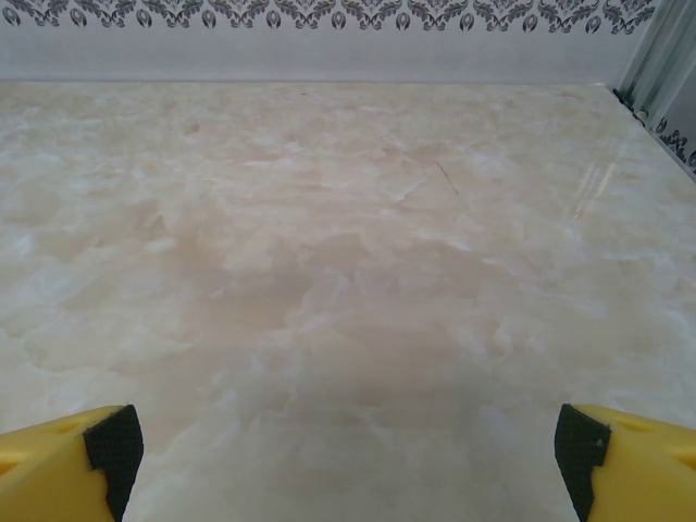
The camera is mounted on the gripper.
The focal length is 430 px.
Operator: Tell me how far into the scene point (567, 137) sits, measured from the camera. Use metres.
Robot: Estimated at 0.339 m.
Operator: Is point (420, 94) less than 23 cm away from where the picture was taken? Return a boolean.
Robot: False
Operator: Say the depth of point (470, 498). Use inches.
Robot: That's 6.3 in.
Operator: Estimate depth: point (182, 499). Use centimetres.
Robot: That's 15.9 cm.
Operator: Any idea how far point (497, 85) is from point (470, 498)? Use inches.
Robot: The distance is about 14.2 in.
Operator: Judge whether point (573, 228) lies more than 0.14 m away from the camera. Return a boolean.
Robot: True
